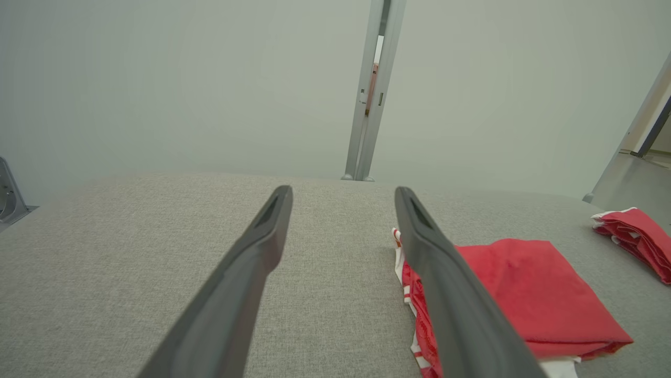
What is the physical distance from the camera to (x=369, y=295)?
9.99 inches

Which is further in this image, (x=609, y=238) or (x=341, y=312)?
(x=609, y=238)

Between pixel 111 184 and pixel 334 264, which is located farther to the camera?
pixel 111 184

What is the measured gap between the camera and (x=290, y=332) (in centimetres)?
21.3

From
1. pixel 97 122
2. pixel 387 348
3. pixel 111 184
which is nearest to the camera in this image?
pixel 387 348

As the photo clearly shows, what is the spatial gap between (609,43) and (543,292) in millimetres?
940

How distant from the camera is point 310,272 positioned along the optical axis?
10.63 inches

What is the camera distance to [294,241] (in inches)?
12.09

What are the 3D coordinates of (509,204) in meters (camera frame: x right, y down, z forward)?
(0.340, 0.047, 0.492)

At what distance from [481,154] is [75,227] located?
0.972m

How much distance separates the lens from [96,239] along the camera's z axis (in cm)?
27.7

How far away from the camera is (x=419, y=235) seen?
0.272ft

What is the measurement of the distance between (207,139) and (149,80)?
199mm

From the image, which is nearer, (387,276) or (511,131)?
(387,276)

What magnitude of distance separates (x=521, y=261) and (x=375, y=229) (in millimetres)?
163

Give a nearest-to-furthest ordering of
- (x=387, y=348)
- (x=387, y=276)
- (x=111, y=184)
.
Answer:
(x=387, y=348), (x=387, y=276), (x=111, y=184)

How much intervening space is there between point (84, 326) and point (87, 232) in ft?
0.449

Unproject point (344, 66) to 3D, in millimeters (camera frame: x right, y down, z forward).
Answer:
(26, -303, 679)

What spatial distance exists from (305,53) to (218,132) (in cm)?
32.3

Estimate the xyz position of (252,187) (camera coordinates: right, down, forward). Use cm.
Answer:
(-13.4, 1.2, 41.9)

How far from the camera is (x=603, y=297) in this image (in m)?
0.292

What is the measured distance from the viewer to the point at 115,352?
7.16 inches

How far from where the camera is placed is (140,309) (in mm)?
213
